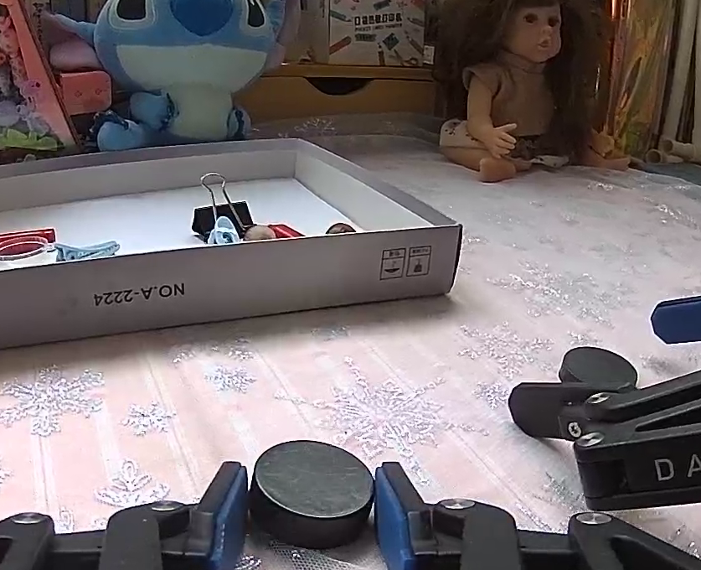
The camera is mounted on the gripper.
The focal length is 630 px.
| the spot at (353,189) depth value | 40.3 cm. |
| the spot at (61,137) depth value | 42.5 cm. |
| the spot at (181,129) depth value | 46.0 cm. |
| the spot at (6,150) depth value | 41.3 cm. |
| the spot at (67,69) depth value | 46.0 cm. |
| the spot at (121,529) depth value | 8.7 cm. |
